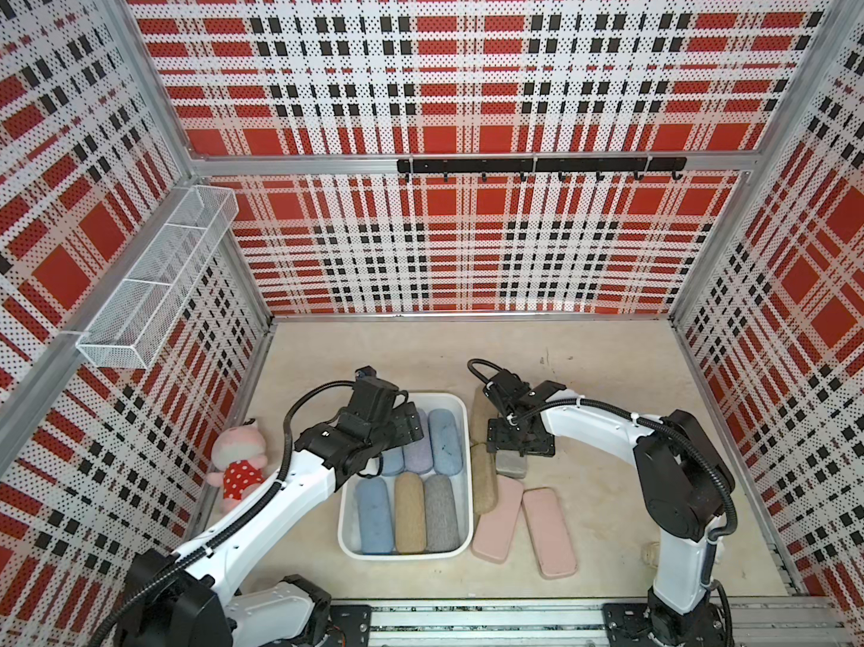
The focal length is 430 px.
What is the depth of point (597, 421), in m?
0.593
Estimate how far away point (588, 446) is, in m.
0.614
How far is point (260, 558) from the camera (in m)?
0.473
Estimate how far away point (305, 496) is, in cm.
51.1
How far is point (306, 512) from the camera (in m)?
0.529
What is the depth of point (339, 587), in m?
0.799
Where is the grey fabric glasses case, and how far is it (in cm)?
(442, 535), 81.8 cm
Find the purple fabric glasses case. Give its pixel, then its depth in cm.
(418, 458), 92.2 cm
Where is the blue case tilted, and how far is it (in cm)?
(392, 461), 91.8 cm
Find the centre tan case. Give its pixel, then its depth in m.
(410, 513), 0.844 m
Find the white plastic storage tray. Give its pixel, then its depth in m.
(462, 404), 0.966 m
